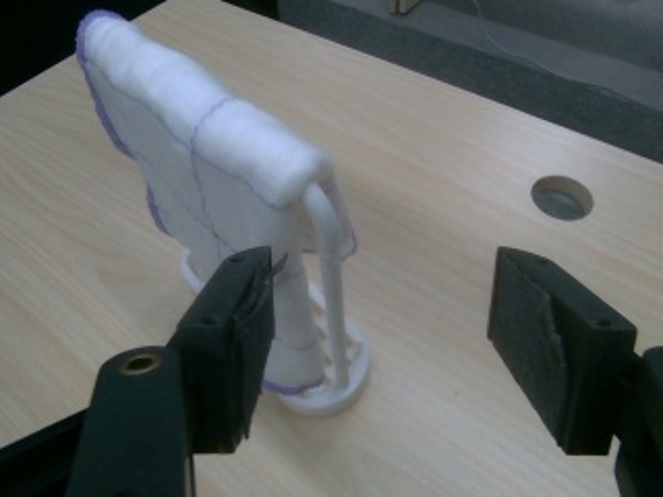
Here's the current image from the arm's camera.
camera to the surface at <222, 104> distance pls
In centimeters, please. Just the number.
15.2
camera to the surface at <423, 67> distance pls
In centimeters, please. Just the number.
152.6
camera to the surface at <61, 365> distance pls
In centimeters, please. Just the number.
31.8
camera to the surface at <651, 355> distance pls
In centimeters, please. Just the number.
6.5
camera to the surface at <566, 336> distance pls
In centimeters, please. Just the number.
7.3
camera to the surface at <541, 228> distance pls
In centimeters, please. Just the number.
35.4
